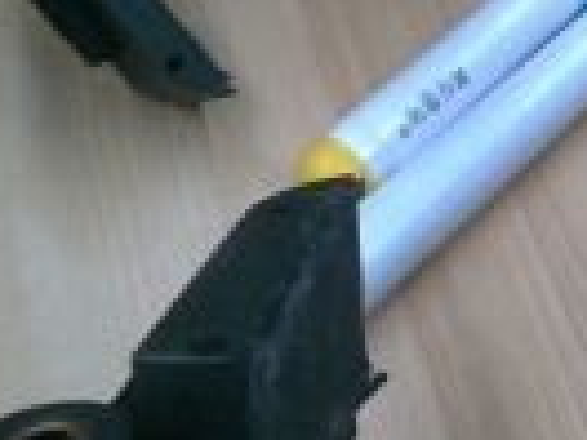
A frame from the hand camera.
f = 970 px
Prompt: I want to know how far pixel <193, 82> is from the camera. Reply in plain English.
Response: 17.8 cm, roughly.

Prompt: Please tell me the depth of the yellow marker at pixel <540, 11> as seen from the camera. Reply in plain English.
Response: 18.3 cm from the camera.

Prompt: From where this photo was taken, how far away is the blue marker at pixel <584, 77>? Reply in plain English.
Response: Depth: 17.4 cm.

Prompt: Tell me the distance between the camera and pixel <366, 86>. Reply in plain English.
Response: It's roughly 19.7 cm from the lens.

Prompt: Measure how far the yellow marker at pixel <540, 11> and the blue marker at pixel <584, 77> are from each other. Reply in plain English.
Response: That's roughly 1.8 cm.

Prompt: What depth would a depth sensor at the camera report for pixel <37, 51>? Reply in plain English.
Response: Pixel <37, 51> sits about 21.4 cm away.

